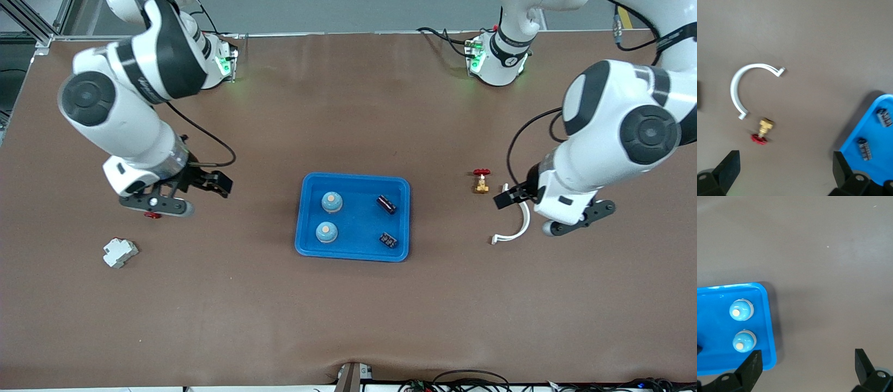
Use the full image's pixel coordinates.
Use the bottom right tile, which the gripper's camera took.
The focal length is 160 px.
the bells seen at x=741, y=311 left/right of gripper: Left
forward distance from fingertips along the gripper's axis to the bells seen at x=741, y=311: 275 mm
